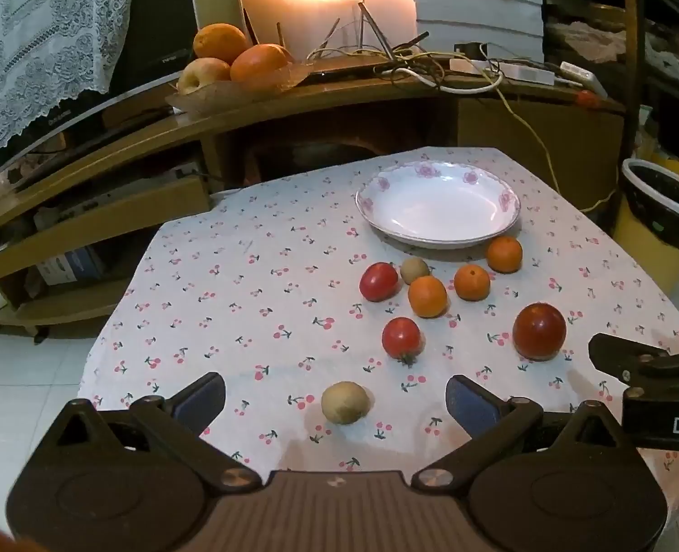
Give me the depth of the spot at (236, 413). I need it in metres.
0.218 m, roughly.
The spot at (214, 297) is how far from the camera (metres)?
About 0.319 m from the camera.
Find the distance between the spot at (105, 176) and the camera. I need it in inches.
I'd estimate 19.7 in.
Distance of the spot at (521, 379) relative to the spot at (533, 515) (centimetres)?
Roughly 19.5 cm in a straight line.
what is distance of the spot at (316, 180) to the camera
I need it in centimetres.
Looks like 49.0 cm.
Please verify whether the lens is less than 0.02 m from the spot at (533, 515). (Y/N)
N
